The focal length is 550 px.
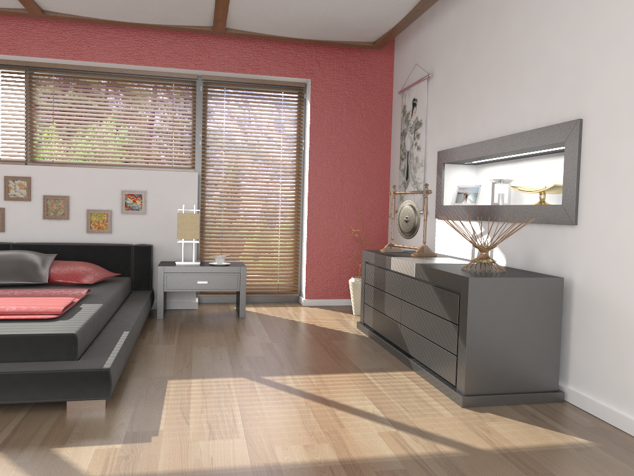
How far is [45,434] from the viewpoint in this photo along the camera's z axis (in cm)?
214

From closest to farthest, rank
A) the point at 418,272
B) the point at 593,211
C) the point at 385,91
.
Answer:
the point at 593,211, the point at 418,272, the point at 385,91

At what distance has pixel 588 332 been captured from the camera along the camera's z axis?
8.47 feet

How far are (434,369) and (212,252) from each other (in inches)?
112

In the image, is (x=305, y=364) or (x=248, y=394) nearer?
(x=248, y=394)

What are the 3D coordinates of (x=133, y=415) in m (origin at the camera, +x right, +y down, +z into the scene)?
(-0.78, 0.76, 2.35)

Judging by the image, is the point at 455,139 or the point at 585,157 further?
the point at 455,139

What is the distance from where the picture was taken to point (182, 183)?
4.79m

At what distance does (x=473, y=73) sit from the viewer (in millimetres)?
3701

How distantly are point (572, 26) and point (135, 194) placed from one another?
11.5 feet

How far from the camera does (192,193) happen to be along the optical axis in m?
4.81

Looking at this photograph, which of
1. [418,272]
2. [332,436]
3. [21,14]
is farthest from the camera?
[21,14]

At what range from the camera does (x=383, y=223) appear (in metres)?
5.30

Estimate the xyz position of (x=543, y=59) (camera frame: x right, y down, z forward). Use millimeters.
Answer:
(1213, -955, 2953)

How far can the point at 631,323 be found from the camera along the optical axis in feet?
7.64

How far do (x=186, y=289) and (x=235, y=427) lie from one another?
2.29 m

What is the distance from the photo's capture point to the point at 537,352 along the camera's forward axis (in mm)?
2655

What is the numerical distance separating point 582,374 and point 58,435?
2316 millimetres

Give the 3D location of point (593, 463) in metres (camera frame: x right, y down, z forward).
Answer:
(1.01, 0.83, 2.02)

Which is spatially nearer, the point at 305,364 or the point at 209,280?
the point at 305,364

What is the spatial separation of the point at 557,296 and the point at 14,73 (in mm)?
4584

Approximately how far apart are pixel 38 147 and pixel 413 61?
3.34 meters

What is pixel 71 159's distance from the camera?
4.90 metres
